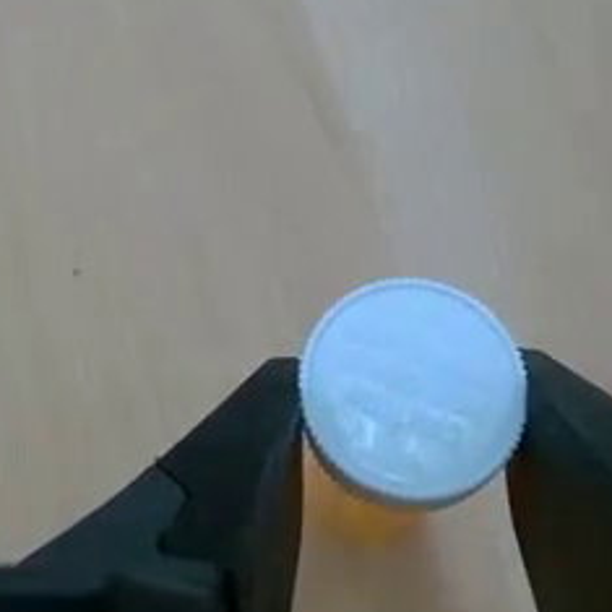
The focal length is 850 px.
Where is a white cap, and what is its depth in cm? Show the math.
Location: (415, 378)
Opposite edges: (412, 279), (412, 506)
Size in pixels = 506 - 279 = 227 px
Physical size ≈ 2.6 cm
Distance from the camera = focal length * physical size / size in pixels = 850 * 2.6 / 227 = 9.7 cm
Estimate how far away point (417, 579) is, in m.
0.15
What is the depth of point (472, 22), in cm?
20.4
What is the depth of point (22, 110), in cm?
18.9
